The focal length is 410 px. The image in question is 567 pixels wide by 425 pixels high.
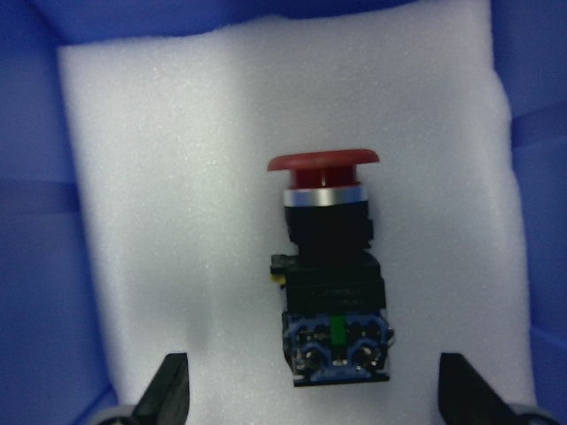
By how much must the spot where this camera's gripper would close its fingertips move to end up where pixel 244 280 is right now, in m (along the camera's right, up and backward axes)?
(-0.029, 0.031, -0.006)

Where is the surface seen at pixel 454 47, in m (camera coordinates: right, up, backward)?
(0.067, 0.066, -0.163)

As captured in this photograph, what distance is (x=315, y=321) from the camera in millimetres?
136

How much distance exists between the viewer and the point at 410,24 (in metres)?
0.16

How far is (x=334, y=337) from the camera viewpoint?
5.38 inches

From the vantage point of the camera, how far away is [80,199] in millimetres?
164

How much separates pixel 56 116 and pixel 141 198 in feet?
0.14

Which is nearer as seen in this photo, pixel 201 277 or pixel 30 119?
pixel 30 119

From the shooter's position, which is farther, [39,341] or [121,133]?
[121,133]

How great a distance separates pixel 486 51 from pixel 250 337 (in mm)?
148

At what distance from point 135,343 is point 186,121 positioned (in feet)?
0.30

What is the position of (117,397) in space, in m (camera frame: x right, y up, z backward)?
(-0.068, -0.075, -0.166)

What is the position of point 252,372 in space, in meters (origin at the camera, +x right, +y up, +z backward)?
(-0.014, -0.064, -0.167)

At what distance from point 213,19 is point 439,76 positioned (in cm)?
9.2

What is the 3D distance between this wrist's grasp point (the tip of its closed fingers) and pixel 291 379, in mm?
15

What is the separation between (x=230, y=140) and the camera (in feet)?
0.54

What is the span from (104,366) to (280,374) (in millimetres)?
71

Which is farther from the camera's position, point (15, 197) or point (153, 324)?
point (153, 324)

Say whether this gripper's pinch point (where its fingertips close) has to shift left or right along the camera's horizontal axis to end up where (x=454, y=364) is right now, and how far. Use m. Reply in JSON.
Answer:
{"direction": "right", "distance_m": 0.043}

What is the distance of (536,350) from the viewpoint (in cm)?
16.2

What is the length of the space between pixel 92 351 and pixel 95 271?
0.03 metres

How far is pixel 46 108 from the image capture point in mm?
152

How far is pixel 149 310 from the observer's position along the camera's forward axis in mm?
166

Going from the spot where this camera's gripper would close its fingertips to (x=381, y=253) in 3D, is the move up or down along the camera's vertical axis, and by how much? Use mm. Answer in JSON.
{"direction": "up", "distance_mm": 42}

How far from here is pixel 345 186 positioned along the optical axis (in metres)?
0.14
